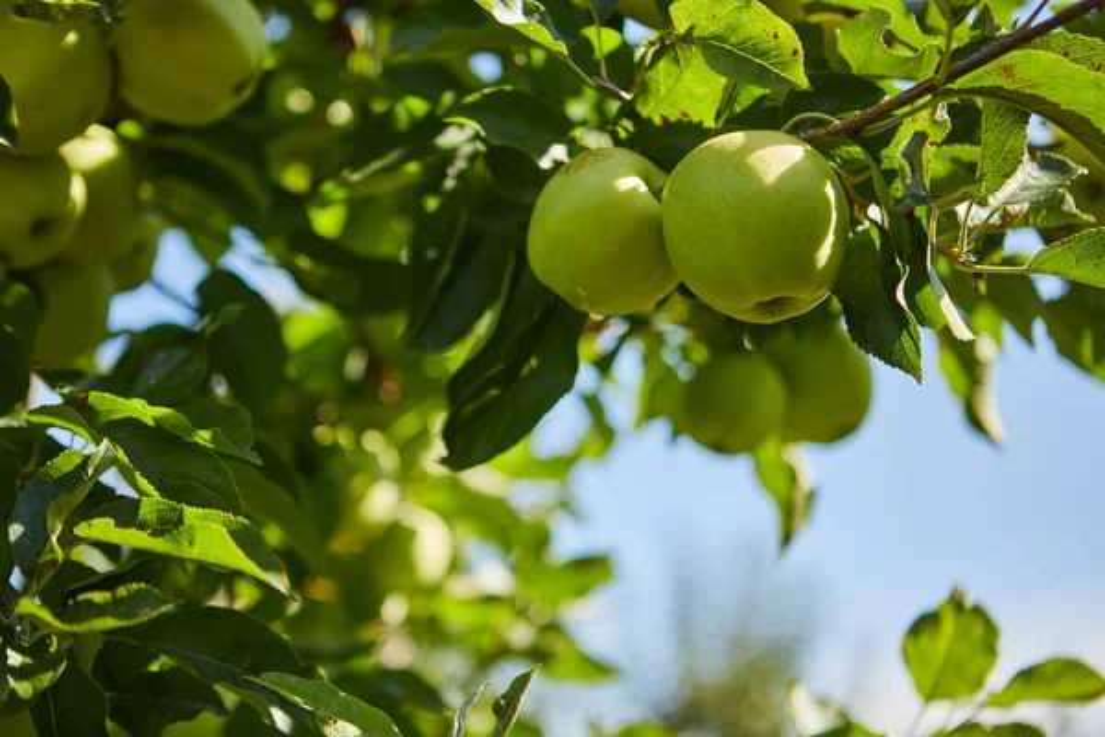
Grasp planning: width of the green apple seen at x=756, y=225? Roughly is fine. Tell me briefly. Answer: Around 7 centimetres across.
What depth does the camera see the green apple seen at x=756, y=225 at? Roughly is fine. Tell me briefly. Answer: Roughly 79 centimetres.
